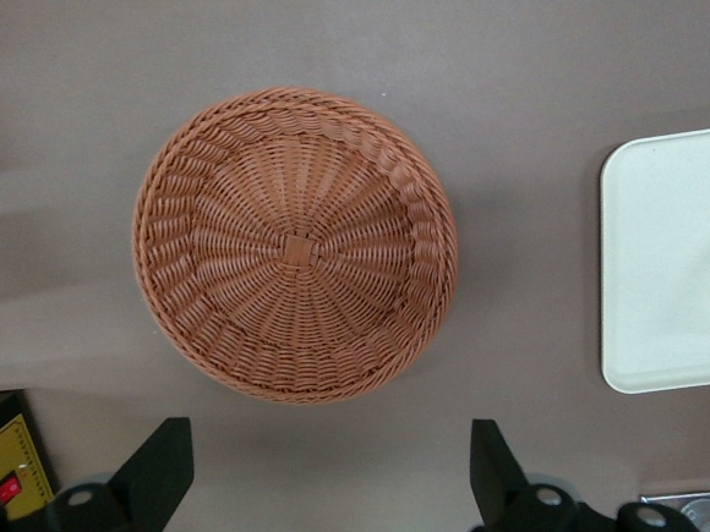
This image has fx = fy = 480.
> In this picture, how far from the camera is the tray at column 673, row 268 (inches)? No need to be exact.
18 inches
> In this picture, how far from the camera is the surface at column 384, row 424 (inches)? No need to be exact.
21 inches
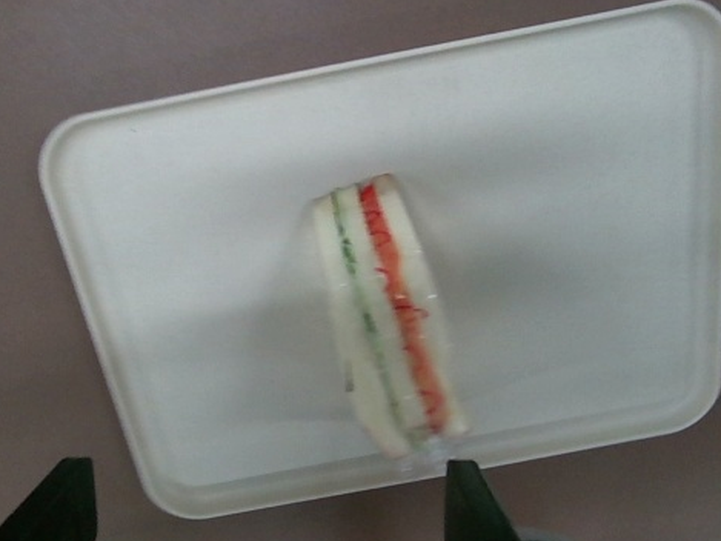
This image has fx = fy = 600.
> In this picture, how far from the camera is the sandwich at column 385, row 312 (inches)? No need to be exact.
11 inches
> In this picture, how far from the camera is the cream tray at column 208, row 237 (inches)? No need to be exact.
13 inches
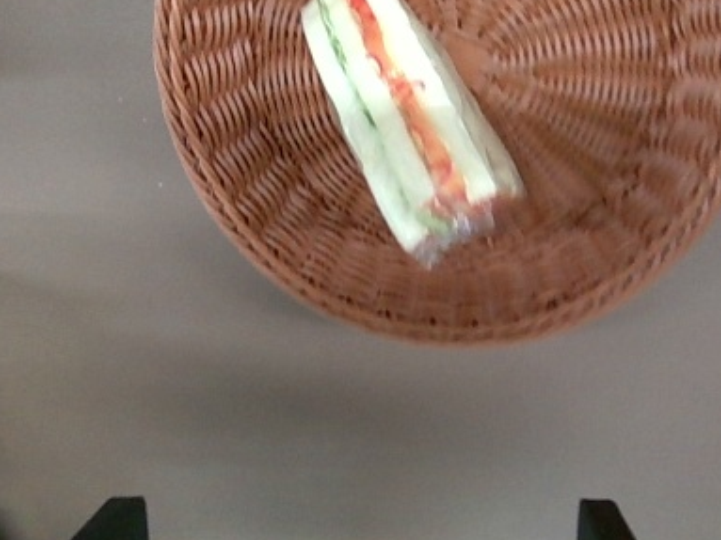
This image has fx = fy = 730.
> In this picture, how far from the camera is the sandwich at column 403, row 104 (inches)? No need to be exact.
12 inches
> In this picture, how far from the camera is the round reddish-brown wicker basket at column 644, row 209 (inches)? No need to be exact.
15 inches
